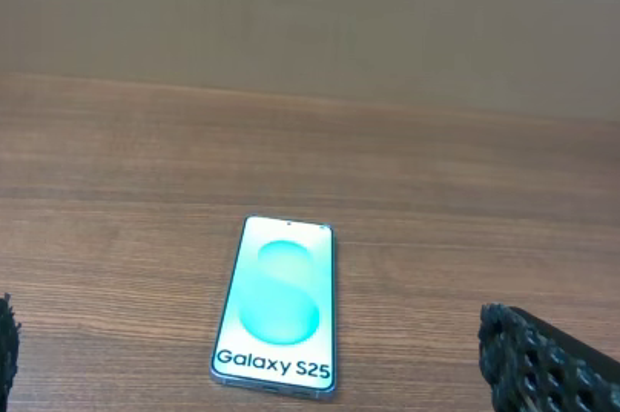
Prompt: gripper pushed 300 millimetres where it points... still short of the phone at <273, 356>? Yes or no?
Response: no

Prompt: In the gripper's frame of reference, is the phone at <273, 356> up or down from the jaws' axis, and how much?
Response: down: 155 millimetres

